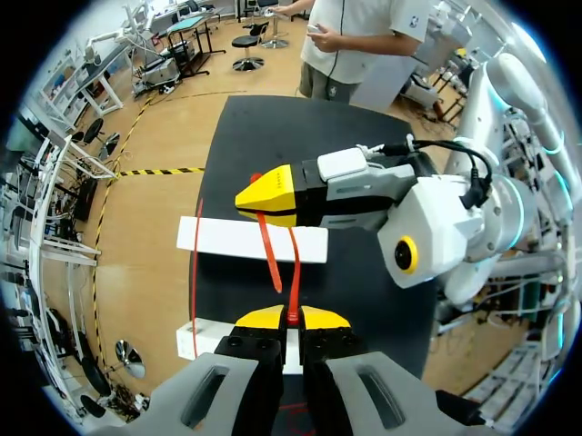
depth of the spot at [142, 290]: 103.4 cm
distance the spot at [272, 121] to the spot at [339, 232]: 37.8 cm
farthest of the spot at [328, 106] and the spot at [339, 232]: the spot at [328, 106]
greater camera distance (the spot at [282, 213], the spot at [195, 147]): the spot at [195, 147]
